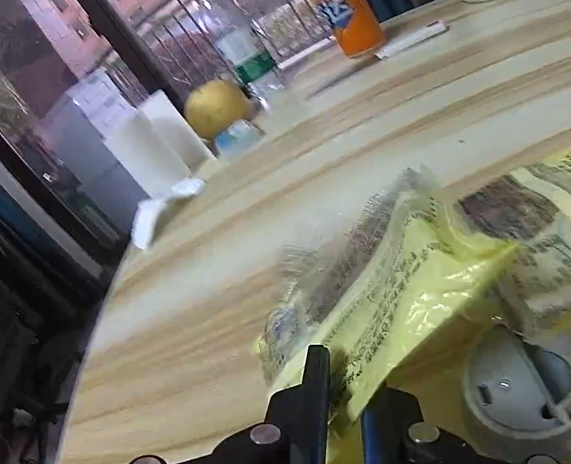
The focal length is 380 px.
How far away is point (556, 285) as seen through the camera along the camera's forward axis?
8.1 cm

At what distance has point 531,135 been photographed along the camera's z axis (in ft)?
0.628

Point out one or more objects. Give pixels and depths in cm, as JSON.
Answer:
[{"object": "round white lid", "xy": [524, 396], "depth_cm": 9.0}, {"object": "orange soda can", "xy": [349, 18], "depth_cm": 44.4}, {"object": "white paper roll", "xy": [150, 146], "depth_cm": 45.6}, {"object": "yellow pear", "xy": [218, 108], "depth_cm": 49.6}, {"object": "round-edged wooden table", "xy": [530, 102], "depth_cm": 21.3}, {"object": "yellow plastic wrapper", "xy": [405, 302], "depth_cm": 9.6}]

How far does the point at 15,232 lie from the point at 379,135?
1.958m

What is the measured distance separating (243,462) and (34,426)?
1.758m

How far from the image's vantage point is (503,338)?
10.6 cm

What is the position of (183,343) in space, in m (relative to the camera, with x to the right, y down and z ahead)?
(-0.070, 0.072, 0.243)

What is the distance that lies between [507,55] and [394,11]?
93.9cm

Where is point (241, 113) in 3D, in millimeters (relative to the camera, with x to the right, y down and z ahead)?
(-64, -162, 511)

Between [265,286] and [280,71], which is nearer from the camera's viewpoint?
[265,286]

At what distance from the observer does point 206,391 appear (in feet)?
0.650

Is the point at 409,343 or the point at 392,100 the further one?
the point at 392,100

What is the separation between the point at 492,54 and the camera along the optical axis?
294 millimetres

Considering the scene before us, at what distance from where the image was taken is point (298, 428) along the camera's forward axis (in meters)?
0.079

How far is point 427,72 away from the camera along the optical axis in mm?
333

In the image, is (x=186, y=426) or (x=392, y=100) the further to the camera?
(x=392, y=100)

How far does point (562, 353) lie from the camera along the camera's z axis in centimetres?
9.0

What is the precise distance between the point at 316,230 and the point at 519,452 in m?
0.179
